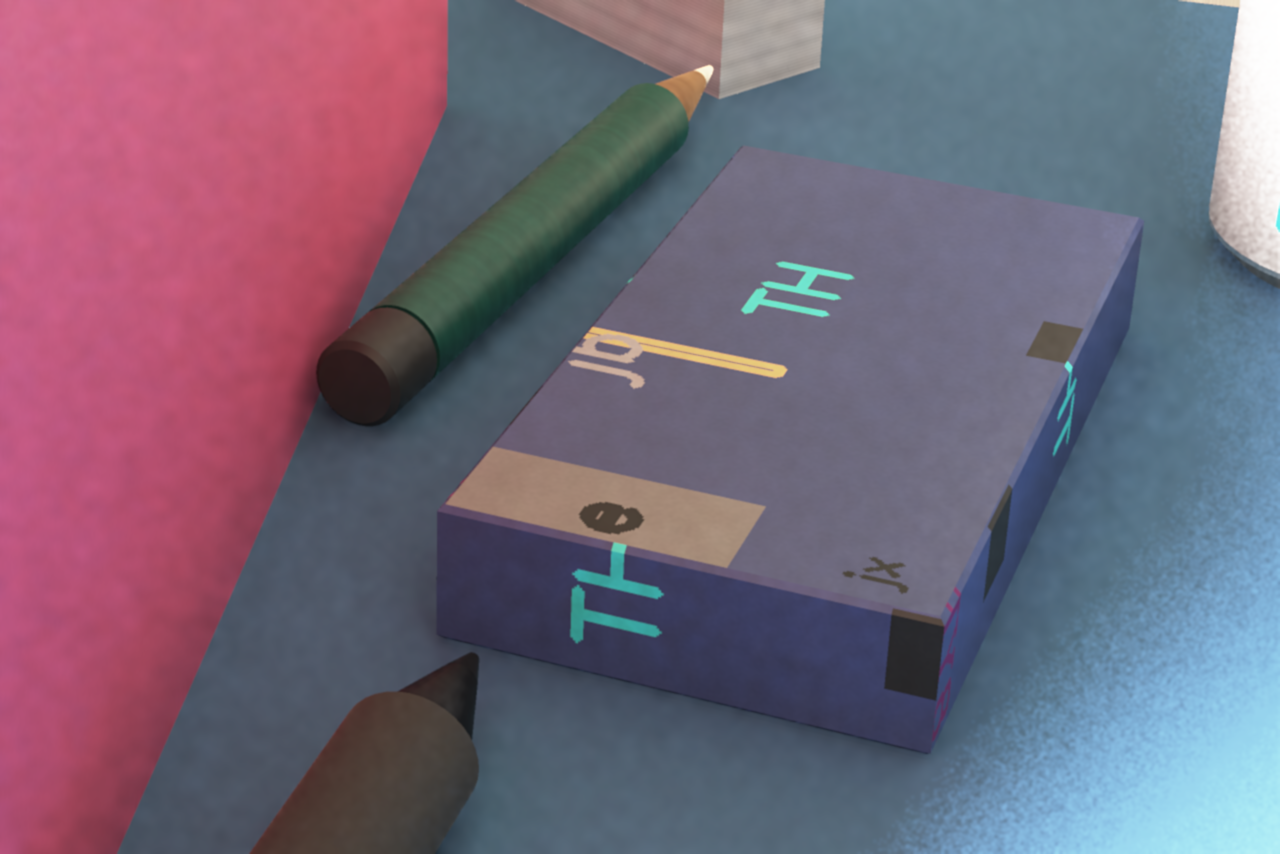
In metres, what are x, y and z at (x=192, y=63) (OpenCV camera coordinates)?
(-0.053, -0.043, 0.333)

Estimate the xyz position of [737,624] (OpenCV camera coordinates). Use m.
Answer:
(0.012, 0.025, 0.353)

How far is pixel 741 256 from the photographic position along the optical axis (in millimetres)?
427

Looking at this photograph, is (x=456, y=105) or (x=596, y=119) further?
(x=456, y=105)

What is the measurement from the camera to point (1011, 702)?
36.4 cm

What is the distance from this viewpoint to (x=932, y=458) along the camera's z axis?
37.6 cm

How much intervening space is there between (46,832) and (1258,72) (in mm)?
247

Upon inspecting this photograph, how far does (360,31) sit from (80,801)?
159 millimetres

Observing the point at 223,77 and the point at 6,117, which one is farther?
the point at 223,77

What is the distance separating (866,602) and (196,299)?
0.294 feet

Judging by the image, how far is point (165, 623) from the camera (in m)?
0.344

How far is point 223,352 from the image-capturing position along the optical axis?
0.362 meters

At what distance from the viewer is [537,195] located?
1.504 feet

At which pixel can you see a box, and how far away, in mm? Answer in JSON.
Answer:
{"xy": [798, 447], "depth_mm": 377}

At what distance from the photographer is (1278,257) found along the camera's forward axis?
463 mm

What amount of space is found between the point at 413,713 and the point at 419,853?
18mm

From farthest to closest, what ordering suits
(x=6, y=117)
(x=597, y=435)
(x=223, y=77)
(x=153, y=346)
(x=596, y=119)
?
1. (x=596, y=119)
2. (x=597, y=435)
3. (x=223, y=77)
4. (x=153, y=346)
5. (x=6, y=117)

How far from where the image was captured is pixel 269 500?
0.398 metres
